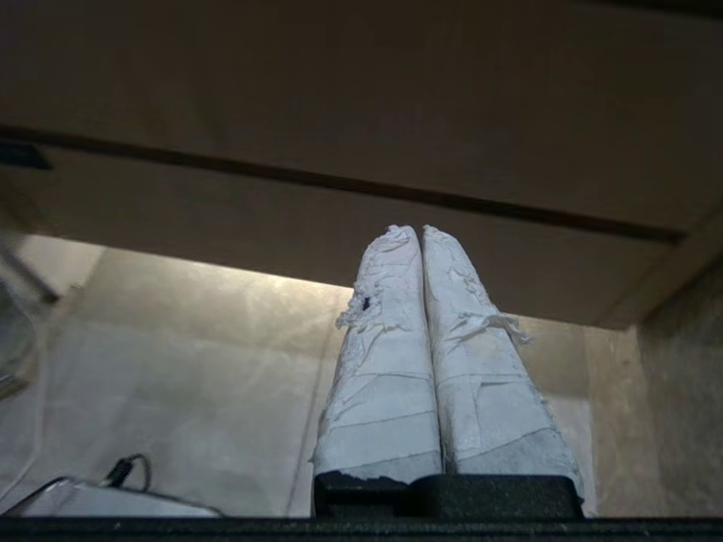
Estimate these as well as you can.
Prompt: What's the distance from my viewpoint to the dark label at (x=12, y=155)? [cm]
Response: 72.8 cm

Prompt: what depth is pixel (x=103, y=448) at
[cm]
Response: 92.8 cm

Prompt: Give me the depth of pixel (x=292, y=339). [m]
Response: 1.058 m

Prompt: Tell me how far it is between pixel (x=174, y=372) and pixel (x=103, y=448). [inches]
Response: 7.2 in

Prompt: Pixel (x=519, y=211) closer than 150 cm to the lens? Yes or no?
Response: yes

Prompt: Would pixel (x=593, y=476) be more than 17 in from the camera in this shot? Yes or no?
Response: yes

